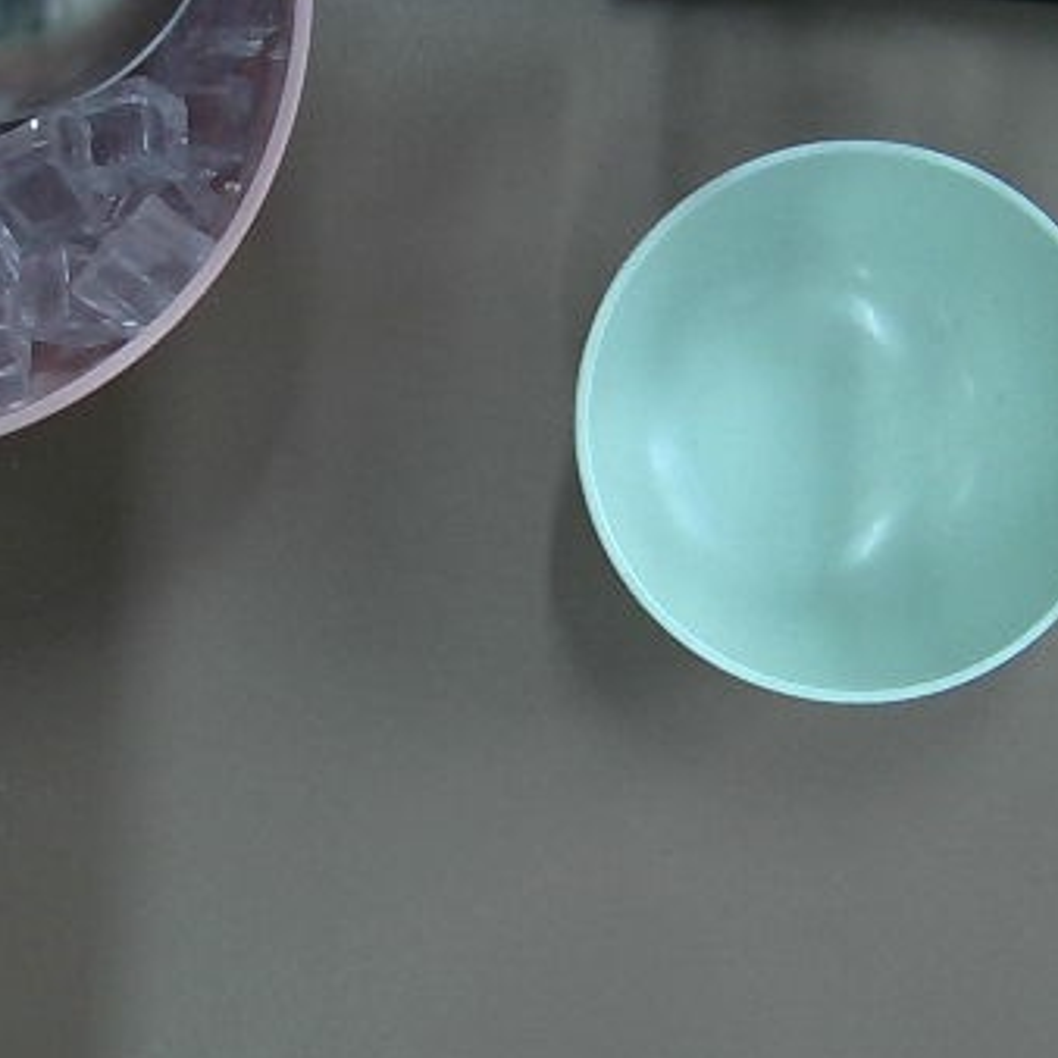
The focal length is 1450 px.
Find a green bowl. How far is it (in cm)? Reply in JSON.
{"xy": [856, 411], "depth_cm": 39.6}
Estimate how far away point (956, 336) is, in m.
0.384
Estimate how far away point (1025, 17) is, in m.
0.407
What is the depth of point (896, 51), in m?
0.406
